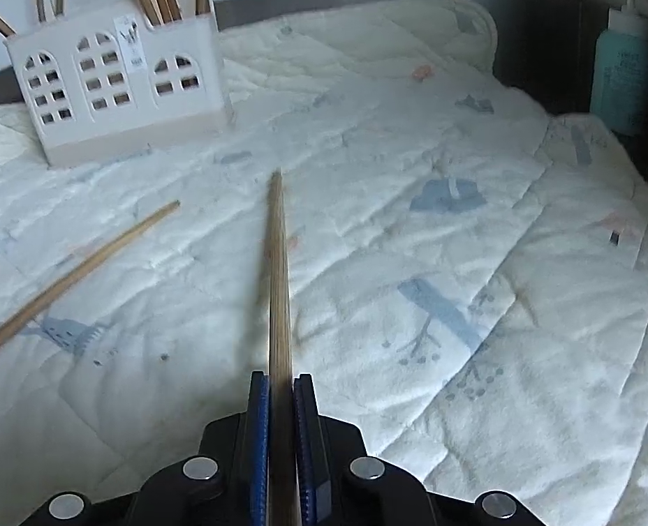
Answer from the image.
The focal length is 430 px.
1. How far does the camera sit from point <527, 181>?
I'd estimate 0.24 metres.
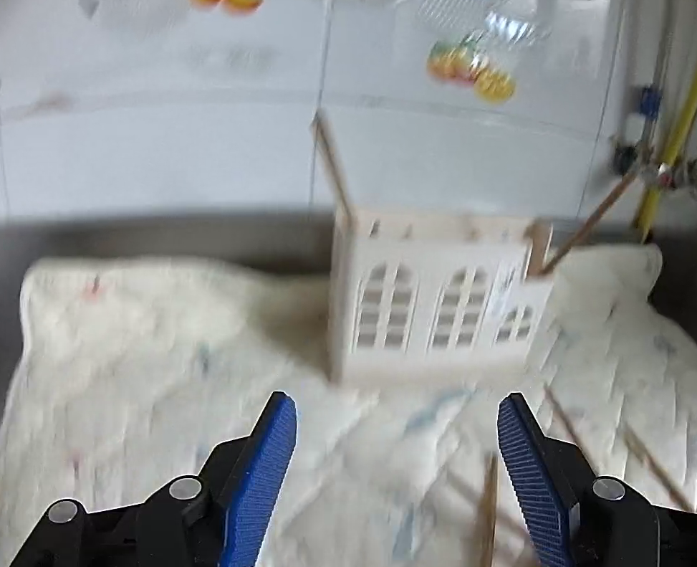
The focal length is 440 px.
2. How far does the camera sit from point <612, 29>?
I'd estimate 0.38 metres.
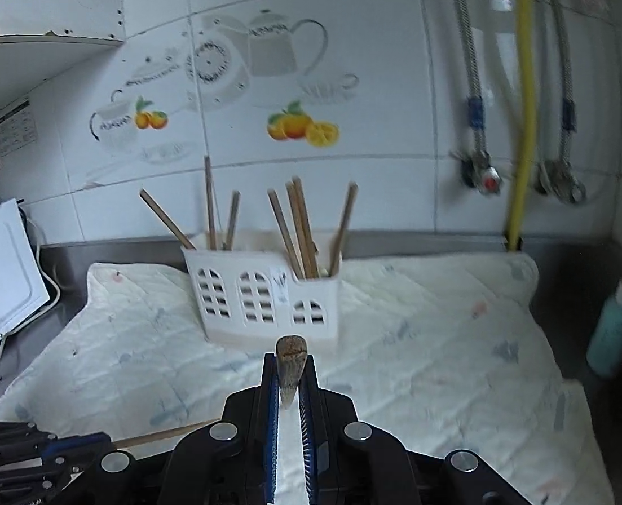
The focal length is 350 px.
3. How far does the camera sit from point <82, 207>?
I'd estimate 0.58 metres.
